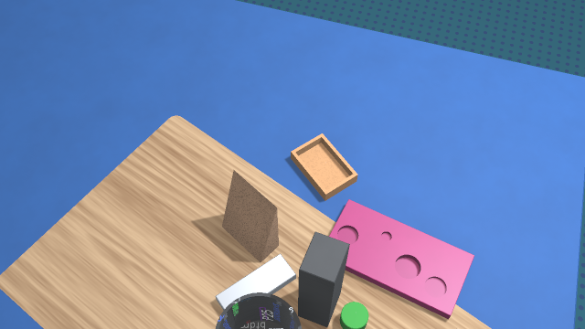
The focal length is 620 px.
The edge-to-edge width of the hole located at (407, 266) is 0.031 m.
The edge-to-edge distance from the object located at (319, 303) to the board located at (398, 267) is 0.029 m.
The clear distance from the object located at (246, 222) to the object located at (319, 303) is 0.061 m.
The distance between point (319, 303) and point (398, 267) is 0.136 m.
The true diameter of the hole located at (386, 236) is 0.013 m.
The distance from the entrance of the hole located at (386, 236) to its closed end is 0.005 m.
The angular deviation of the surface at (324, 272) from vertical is 89 degrees.
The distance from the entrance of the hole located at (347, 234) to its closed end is 0.006 m.
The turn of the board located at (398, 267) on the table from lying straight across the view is 27 degrees.
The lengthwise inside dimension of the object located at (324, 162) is 0.068 m.
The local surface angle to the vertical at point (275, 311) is 2 degrees.
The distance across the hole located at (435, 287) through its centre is 0.025 m.
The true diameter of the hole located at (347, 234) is 0.026 m.
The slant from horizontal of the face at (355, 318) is 0 degrees.
